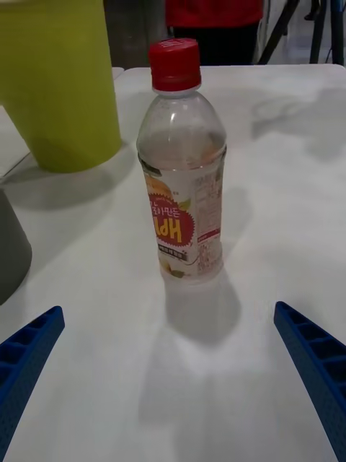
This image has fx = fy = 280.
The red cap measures 3 cm across.
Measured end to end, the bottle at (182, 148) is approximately 20 cm.
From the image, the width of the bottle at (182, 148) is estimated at 6 cm.
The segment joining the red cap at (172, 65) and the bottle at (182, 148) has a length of 5 cm.
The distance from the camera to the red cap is 17 cm.
